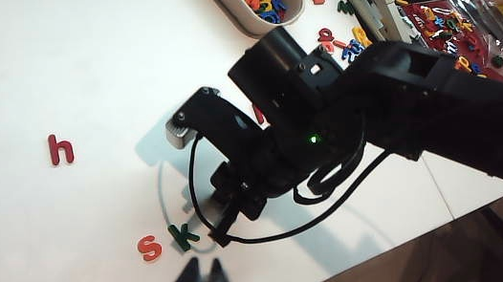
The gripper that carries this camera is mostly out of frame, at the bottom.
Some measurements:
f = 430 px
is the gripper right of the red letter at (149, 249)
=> Yes.
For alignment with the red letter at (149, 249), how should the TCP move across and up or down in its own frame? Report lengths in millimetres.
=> 90 millimetres to the left, 264 millimetres down.
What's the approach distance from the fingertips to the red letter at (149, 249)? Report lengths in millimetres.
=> 245 millimetres.
